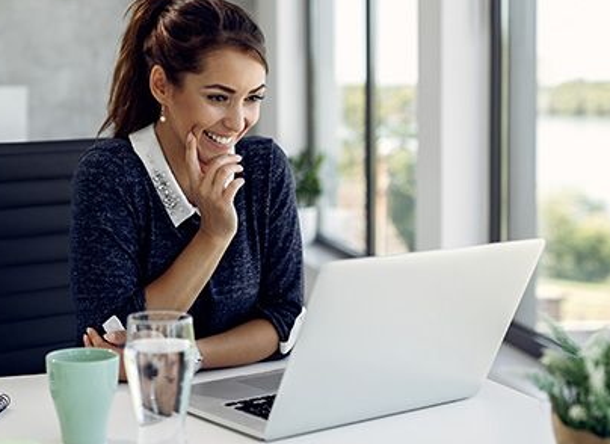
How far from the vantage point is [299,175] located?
4536 millimetres

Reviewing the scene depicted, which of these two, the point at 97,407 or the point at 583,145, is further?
the point at 583,145

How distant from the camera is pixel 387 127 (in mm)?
3962

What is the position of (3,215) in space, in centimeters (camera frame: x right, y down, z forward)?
(-58, -1, 201)

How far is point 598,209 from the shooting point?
2680 millimetres

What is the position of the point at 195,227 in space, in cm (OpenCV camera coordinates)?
(-18, 1, 179)

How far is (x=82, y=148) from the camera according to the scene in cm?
218

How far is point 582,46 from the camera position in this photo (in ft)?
8.92

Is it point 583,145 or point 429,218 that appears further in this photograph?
point 429,218

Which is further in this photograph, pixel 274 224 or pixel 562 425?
pixel 274 224

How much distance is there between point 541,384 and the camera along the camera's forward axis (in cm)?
107

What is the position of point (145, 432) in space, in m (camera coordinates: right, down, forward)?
(-0.17, 0.22, 1.14)

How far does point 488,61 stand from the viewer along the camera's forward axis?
3.11m

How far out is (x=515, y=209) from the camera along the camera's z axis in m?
3.06

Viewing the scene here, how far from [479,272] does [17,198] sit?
1.08 m

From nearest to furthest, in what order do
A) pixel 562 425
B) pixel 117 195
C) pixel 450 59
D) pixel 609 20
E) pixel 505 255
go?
pixel 562 425 < pixel 505 255 < pixel 117 195 < pixel 609 20 < pixel 450 59

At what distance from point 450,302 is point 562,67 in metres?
1.67

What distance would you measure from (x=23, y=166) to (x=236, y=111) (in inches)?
22.2

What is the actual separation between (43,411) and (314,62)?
3.85 meters

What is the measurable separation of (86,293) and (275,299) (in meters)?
0.34

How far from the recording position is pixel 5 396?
1.41m

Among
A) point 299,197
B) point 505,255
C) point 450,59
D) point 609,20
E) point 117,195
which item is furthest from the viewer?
point 299,197

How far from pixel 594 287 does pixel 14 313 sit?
1.43 meters
